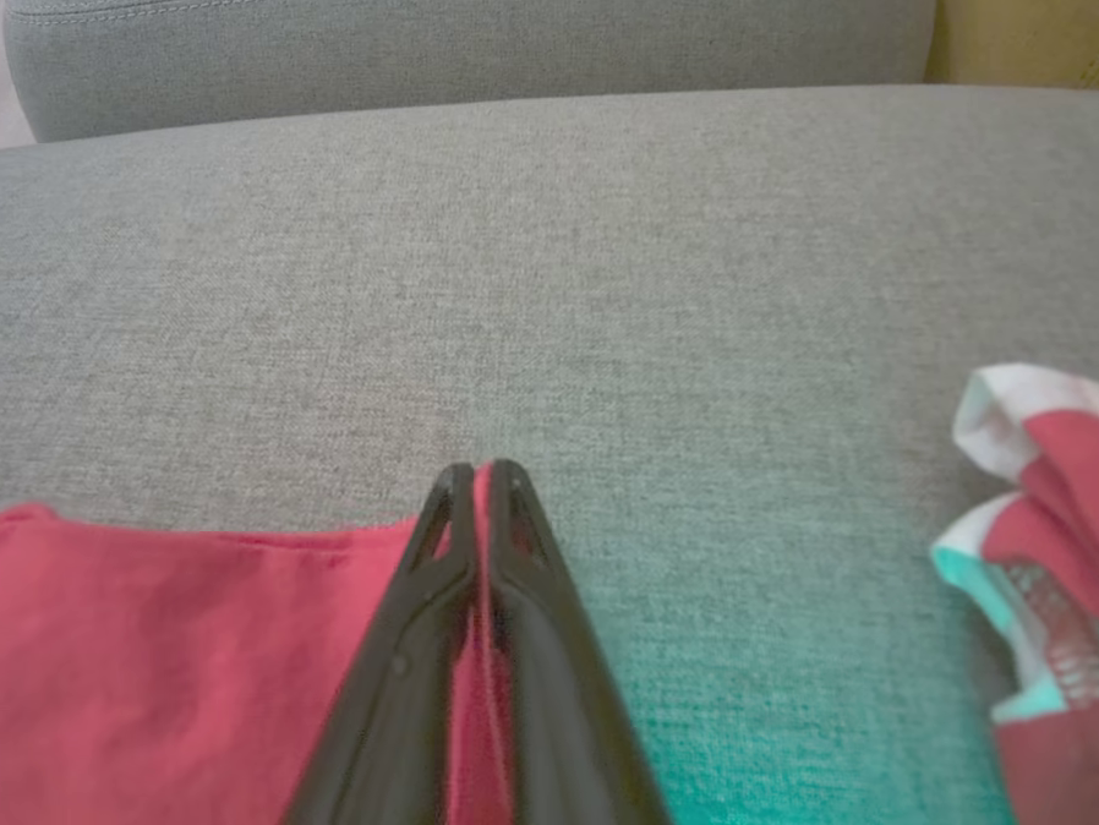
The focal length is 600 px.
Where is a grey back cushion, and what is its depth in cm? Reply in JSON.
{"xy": [475, 29], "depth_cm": 30.1}
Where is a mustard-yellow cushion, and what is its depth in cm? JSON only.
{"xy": [1098, 4], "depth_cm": 23.6}
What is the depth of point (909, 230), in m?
0.140
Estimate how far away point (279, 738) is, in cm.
9.0
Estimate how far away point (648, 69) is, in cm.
30.0
